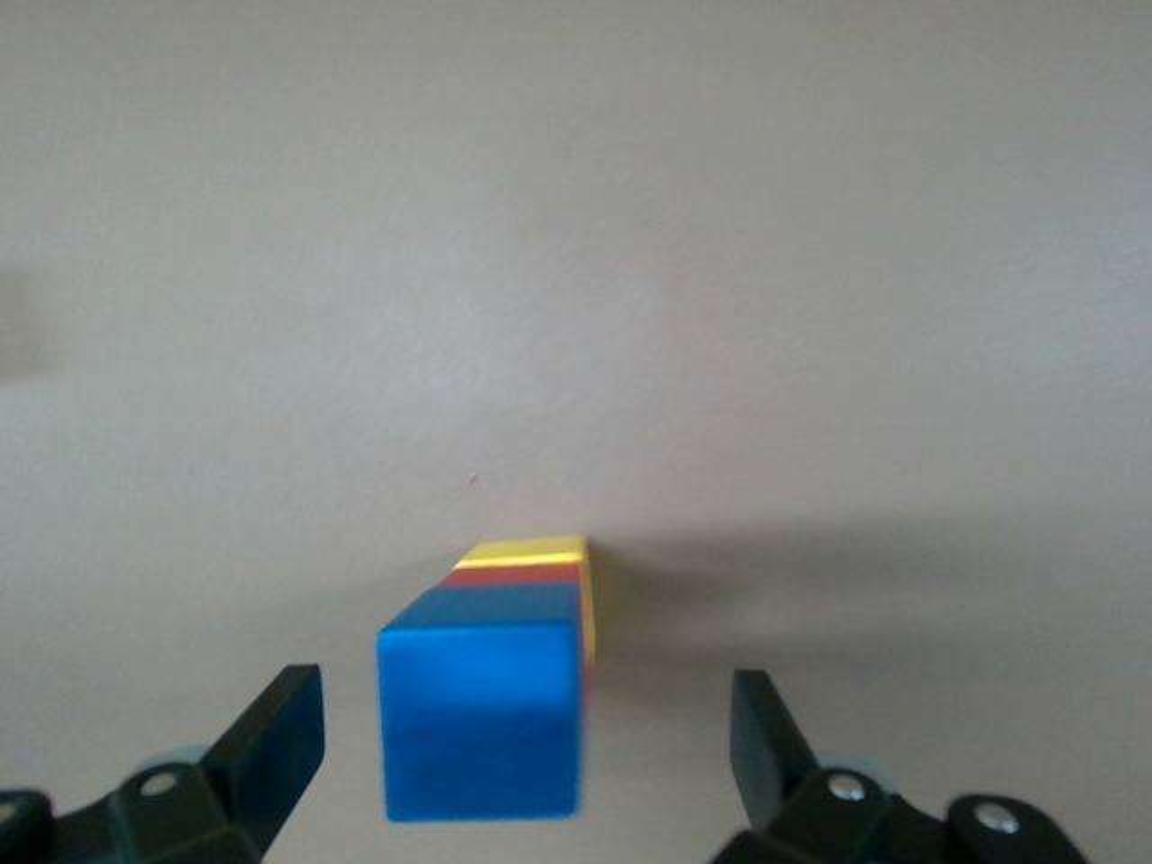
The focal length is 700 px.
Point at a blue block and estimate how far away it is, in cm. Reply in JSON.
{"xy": [481, 711], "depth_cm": 16.6}
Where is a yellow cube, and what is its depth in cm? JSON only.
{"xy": [526, 553], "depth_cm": 29.4}
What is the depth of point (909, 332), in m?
0.313
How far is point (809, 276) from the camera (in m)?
0.315
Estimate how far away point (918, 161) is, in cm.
31.3
